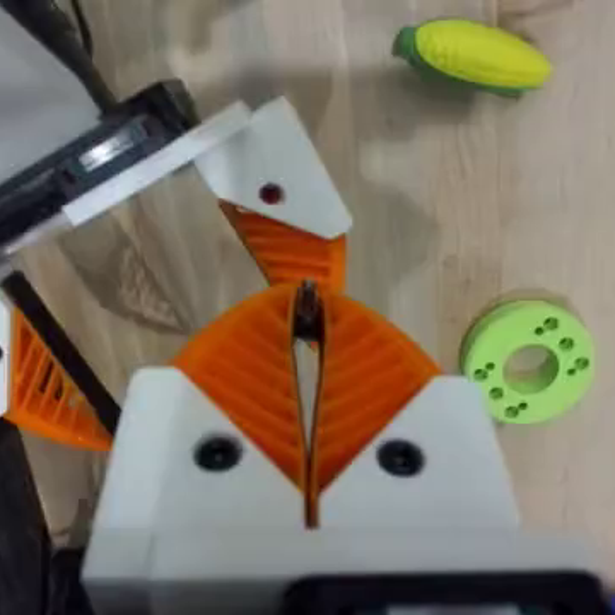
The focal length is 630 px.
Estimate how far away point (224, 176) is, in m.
0.226
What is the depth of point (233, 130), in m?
0.211
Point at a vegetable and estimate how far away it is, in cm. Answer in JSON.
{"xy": [474, 55], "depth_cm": 34.9}
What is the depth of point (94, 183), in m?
0.212
